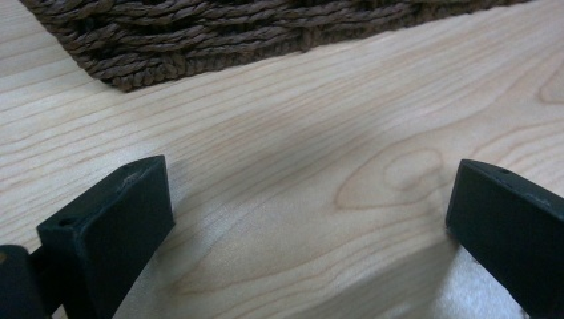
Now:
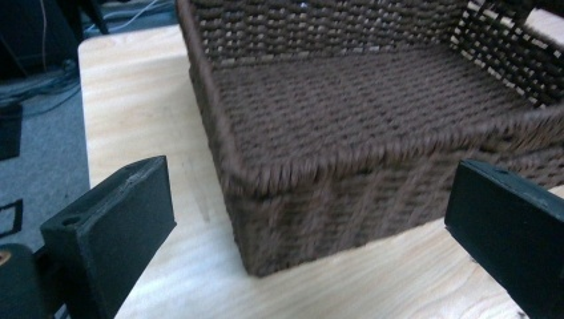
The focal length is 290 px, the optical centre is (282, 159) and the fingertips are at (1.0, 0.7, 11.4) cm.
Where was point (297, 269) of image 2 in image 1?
[191, 80]
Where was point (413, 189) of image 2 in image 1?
out of view
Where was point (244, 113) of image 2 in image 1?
out of view
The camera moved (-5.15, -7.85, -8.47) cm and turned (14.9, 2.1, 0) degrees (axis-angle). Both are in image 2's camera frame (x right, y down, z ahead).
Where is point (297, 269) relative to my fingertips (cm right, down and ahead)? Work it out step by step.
In image 1: (191, 80)
Lens distortion: small
Corrected for the turn = (191, 80) rotated by (-14.9, -2.1, 0) degrees = (183, 157)
Shift in x = 183 - 297 = -114 px
Pixels from centre = 183 - 282 = -99 px
Depth = (focal length * move right - pixels from centre * move ahead) / shift = (290 * (-5.15) - (-99) * (-8.47)) / (-114) = (-1493.5 - 838.53) / (-114) = -2332.03 / (-114) = 20.5 cm
Right of the camera = (x - centre x) * depth / focal length = (297 - 282) * 20.5 / 290 = 1.1 cm
Down from the camera = (y - centre y) * depth / focal length = (269 - 159) * 20.5 / 290 = 7.8 cm
Offset = (right, down, depth) - fingertips = (1.1, 7.8, 20.5) - (1.0, 0.7, 11.4) = (0.1, 7.1, 9.1) cm
Would the fingertips close on that exact spot? no
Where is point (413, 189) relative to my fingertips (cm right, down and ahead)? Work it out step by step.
In image 1: out of view, so can't triangulate
Depth by eye: about 16.7 cm
Right of the camera = (x - centre x) * depth / focal length = (413 - 282) * 16.7 / 290 = 7.5 cm
Down from the camera = (y - centre y) * depth / focal length = (189 - 159) * 16.7 / 290 = 1.7 cm
Offset = (right, down, depth) - fingertips = (7.5, 1.7, 16.7) - (1.0, 0.7, 11.4) = (6.5, 1.0, 5.3) cm
Would the fingertips close on that exact spot? no
